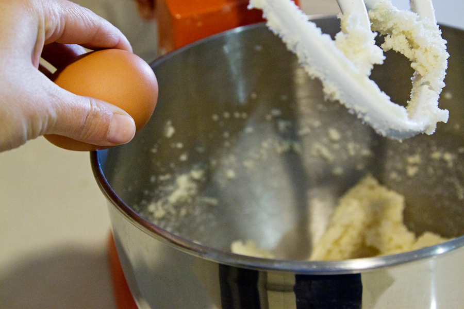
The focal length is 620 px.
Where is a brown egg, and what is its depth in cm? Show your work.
Pixel: (109, 87)
Opposite edges: (44, 135), (152, 71)
Size in the image = √((152 − 44)² + (135 − 71)²) = 126 px
Real size ≈ 5.5 cm
Depth = focal length × real size ÷ size in the image = 620 × 5.5 ÷ 126 = 27.1 cm
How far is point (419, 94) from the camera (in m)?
0.254
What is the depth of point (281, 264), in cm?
21.3
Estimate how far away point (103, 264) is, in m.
0.343
